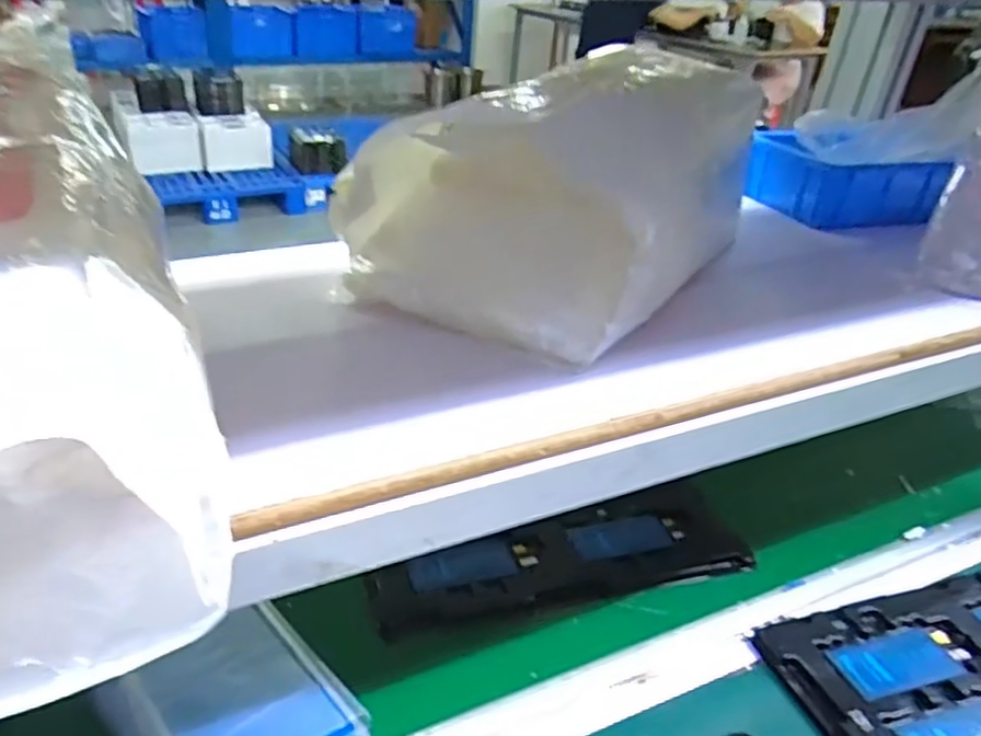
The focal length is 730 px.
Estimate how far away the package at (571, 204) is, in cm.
56.0
